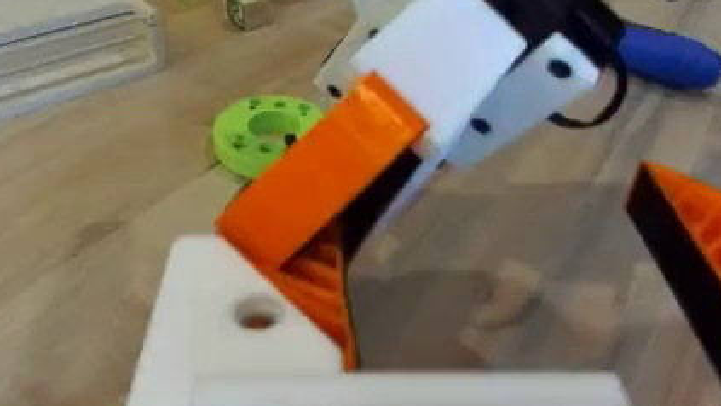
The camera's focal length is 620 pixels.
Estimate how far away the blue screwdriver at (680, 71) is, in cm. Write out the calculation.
Physical size ≈ 4.5 cm
Edges: (675, 89), (691, 40)
Size in pixels = √((691 - 675)² + (89 - 40)²) = 52 px
Depth = focal length · physical size / size in pixels = 620 · 4.5 / 52 = 53.7 cm
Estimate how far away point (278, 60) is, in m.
0.576
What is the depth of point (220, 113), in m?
0.501
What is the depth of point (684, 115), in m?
0.546
